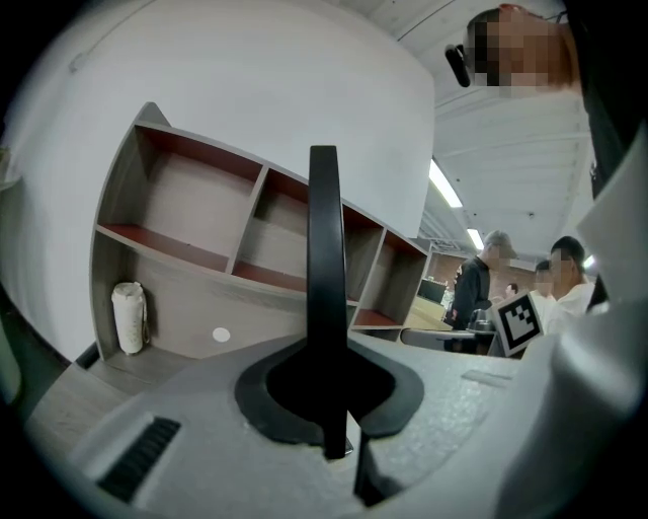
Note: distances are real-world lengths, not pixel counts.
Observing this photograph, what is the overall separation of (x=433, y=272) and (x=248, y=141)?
5788 mm

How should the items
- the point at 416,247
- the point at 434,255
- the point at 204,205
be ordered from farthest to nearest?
the point at 434,255 > the point at 416,247 > the point at 204,205

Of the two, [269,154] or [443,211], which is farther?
[443,211]

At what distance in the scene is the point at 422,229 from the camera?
3.857 meters

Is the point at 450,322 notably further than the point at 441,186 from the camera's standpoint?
No

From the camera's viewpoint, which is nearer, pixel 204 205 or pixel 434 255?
pixel 204 205

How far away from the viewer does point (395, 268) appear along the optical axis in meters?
0.591

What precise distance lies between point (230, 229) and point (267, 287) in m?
0.188

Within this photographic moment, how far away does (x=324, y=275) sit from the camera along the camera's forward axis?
7.1 centimetres

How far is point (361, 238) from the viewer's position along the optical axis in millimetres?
442

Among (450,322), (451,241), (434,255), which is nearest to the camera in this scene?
(450,322)

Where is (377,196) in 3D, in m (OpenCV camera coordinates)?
(0.186, -0.220, 0.510)

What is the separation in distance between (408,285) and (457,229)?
13.367 ft

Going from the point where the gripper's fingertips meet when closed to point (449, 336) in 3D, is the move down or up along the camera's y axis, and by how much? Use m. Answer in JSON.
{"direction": "down", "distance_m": 0.052}

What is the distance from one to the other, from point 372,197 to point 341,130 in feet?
0.814

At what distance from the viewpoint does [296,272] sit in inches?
16.90

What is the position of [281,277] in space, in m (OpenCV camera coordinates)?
(-0.105, 0.048, 0.363)

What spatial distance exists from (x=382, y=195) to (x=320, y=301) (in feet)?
1.830

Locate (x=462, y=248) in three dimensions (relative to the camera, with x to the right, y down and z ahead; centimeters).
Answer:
(448.8, -28.4, 401.3)

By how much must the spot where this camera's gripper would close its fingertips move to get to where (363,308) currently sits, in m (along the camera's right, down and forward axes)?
(0.146, 0.149, 0.466)

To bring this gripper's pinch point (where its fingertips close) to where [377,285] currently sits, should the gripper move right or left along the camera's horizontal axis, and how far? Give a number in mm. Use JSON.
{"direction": "right", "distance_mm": 198}

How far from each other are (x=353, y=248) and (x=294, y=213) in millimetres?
206

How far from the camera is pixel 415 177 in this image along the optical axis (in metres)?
0.594

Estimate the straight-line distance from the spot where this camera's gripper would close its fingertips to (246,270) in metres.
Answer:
0.269

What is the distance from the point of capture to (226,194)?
0.319 m

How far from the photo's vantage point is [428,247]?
0.489 meters

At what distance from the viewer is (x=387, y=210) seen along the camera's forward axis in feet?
1.779
